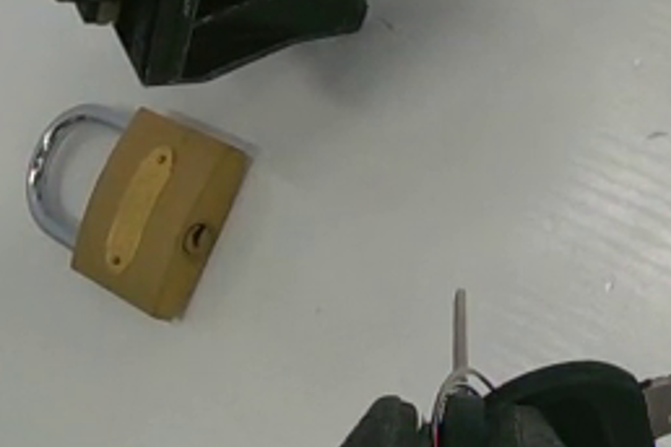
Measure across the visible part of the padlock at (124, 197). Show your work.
Real size ≈ 6.6 cm
Edge pixels: (88, 277), (162, 114)
Size in the image = sqrt((162 - 88)^2 + (277 - 114)^2) = 179 px
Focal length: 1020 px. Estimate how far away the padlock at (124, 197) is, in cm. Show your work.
Distance from the camera = focal length * real size / size in the image = 1020 * 6.6 / 179 = 37.6 cm
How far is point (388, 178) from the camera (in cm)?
34.0
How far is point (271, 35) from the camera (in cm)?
32.7
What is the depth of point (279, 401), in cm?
34.3
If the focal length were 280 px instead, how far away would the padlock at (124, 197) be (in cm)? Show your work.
Distance from the camera = focal length * real size / size in the image = 280 * 6.6 / 179 = 10.3 cm
